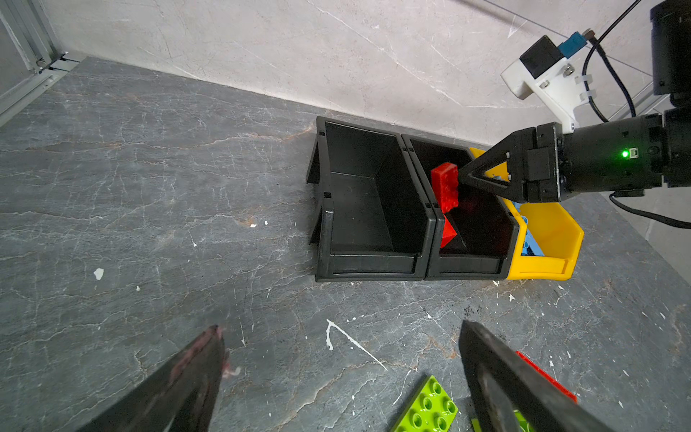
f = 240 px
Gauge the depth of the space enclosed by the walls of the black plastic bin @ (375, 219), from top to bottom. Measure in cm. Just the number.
7.6

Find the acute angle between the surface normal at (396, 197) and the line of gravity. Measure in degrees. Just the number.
89

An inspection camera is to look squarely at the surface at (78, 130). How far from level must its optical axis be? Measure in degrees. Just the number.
90

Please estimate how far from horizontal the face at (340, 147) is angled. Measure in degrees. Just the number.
88

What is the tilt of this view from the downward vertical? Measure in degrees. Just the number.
42

